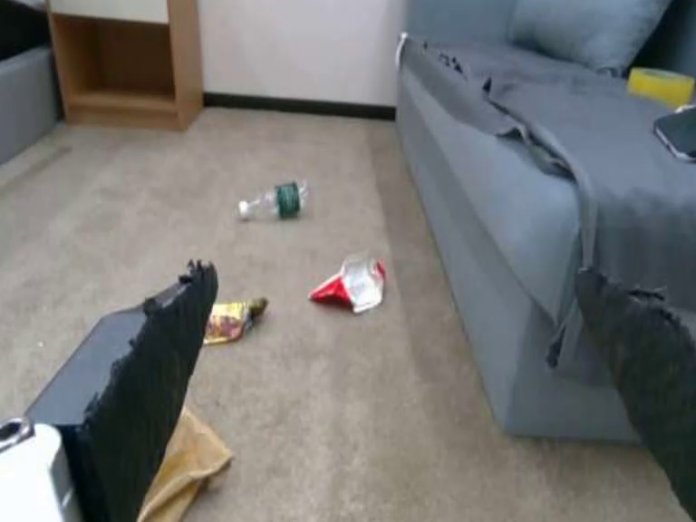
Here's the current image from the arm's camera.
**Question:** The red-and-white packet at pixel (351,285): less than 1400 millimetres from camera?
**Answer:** Yes.

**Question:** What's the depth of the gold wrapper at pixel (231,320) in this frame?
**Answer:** The depth is 776 millimetres.

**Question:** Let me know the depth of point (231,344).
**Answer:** Approximately 749 millimetres.

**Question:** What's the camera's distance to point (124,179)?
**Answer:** Depth: 1259 millimetres.

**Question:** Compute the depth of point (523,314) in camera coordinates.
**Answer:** About 555 millimetres.

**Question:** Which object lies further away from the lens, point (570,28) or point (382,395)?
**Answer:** The farther one is point (570,28).

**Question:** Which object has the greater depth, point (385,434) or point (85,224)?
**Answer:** Point (85,224) is deeper.

